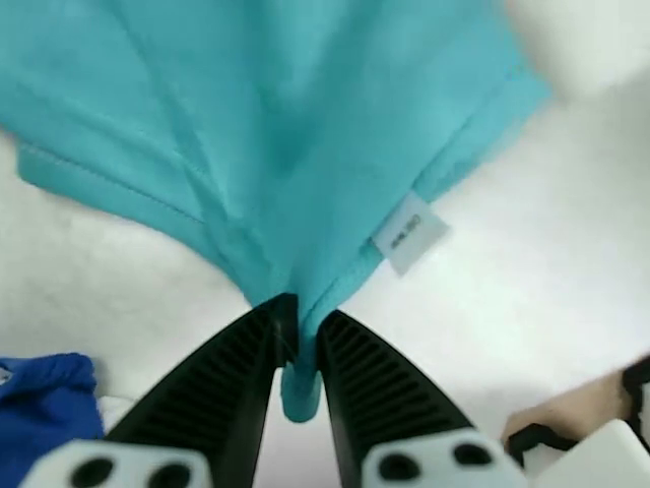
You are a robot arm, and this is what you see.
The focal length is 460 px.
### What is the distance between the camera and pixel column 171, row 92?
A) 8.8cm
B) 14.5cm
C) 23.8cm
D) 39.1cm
B

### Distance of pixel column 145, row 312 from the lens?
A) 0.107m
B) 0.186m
B

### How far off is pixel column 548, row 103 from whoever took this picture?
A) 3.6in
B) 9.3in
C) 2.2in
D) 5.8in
D

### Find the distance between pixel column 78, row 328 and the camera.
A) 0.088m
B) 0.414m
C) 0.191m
C

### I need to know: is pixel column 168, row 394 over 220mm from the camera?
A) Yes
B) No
B

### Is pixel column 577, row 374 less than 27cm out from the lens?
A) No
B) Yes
B

